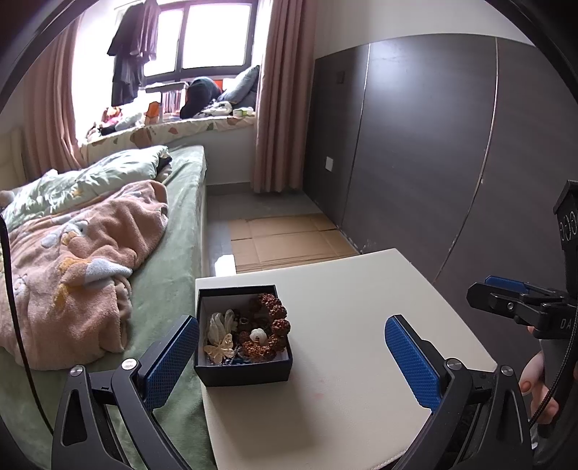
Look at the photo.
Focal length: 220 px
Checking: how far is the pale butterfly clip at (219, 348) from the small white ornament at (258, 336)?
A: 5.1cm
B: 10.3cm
A
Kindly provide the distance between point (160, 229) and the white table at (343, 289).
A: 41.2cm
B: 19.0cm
A
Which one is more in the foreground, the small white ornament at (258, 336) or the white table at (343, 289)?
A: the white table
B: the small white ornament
B
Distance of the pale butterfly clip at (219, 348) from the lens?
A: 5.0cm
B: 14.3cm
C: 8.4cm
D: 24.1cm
D
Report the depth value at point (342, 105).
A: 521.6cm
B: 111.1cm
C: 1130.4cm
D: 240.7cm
B
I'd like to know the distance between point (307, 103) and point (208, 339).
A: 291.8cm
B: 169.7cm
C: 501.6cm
B
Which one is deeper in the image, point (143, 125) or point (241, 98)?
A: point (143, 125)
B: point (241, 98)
B
